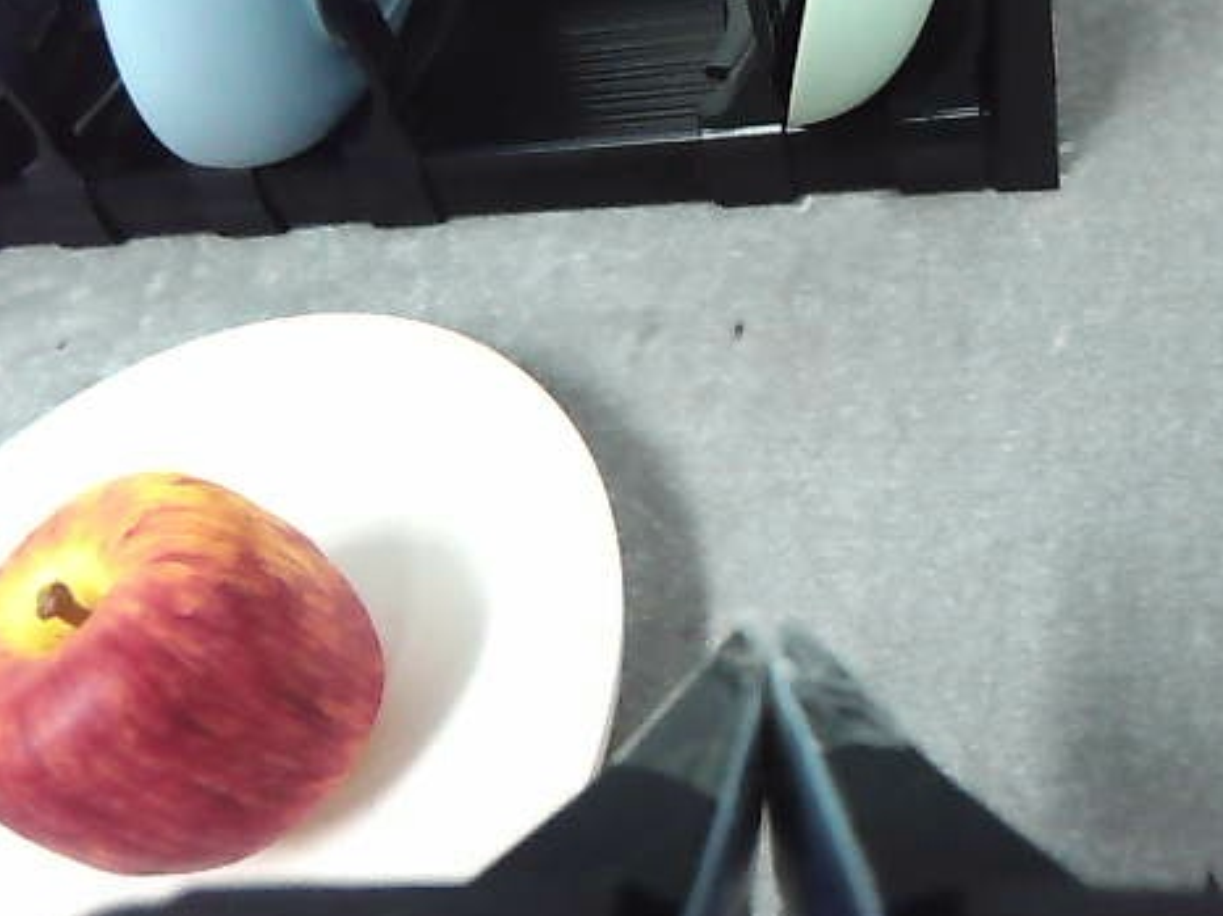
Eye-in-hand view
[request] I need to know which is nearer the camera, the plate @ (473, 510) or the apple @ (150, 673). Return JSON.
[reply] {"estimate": "apple"}
